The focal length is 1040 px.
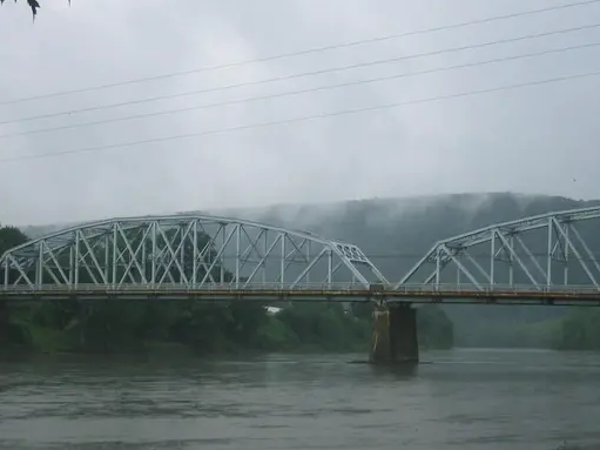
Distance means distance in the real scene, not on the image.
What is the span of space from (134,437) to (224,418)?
7.96 meters

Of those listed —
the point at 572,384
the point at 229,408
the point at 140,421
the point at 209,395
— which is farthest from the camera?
the point at 572,384

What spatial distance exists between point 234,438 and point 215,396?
21010 mm

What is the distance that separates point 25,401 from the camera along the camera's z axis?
159ft

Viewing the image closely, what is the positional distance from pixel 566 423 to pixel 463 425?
4409mm

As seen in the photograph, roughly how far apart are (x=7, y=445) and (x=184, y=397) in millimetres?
22815

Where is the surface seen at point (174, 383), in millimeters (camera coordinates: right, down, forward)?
(-8026, 10127, 66117)

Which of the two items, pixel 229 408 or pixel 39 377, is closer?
pixel 229 408

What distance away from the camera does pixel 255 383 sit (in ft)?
220

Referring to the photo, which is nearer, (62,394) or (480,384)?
(62,394)

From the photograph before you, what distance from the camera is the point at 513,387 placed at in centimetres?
6684

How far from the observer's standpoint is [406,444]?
105 feet

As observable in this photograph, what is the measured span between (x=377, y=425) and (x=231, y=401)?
1364cm

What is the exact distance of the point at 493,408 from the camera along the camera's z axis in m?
48.4

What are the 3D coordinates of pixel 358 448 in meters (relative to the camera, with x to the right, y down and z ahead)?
(1.75, 6.63, 30.79)

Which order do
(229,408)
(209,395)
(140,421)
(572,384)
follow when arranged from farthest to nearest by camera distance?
1. (572,384)
2. (209,395)
3. (229,408)
4. (140,421)

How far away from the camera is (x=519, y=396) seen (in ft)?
188

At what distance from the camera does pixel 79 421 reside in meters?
38.7

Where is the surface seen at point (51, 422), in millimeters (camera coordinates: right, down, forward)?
(-9146, 7248, 38020)

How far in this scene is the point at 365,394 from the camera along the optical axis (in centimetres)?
5842

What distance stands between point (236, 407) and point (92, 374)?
3150 cm

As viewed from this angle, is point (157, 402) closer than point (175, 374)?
Yes

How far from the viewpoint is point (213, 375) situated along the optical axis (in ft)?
255
